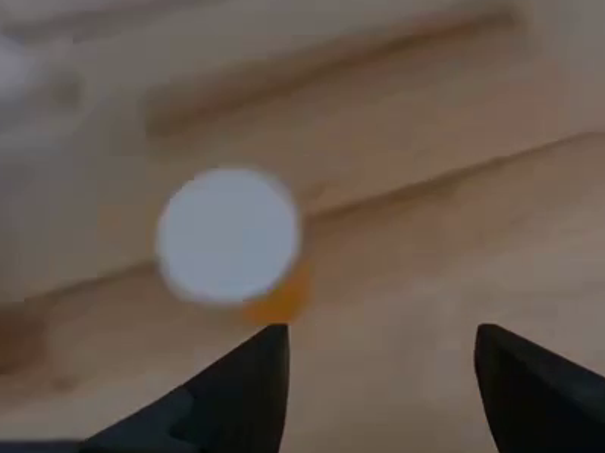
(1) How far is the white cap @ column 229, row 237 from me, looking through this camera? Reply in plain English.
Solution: Looking through the camera, the white cap @ column 229, row 237 is about 6.1 in away.
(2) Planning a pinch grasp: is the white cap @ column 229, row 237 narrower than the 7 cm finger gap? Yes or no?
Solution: Yes.
